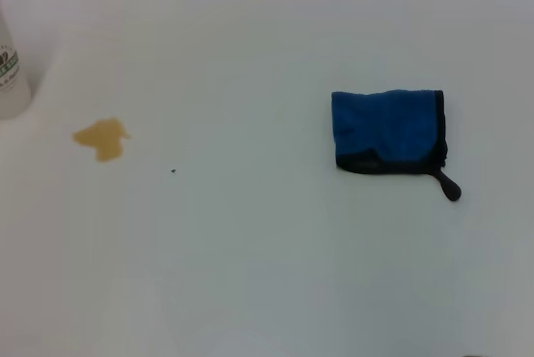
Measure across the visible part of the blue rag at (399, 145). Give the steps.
True size ≈ 11.1 cm
Edge pixels: (336, 148), (446, 144)
Size in the image = √((446 - 336)² + (148 - 144)²) = 110 px
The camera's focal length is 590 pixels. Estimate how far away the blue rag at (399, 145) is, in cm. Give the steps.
Depth = focal length × true size / size in the image = 590 × 11.1 / 110 = 59.5 cm
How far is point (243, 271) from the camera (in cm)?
53.2
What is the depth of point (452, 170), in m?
0.59
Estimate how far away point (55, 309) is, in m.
0.51
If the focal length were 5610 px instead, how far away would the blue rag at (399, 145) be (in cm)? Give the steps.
Depth = focal length × true size / size in the image = 5610 × 11.1 / 110 = 566.1 cm
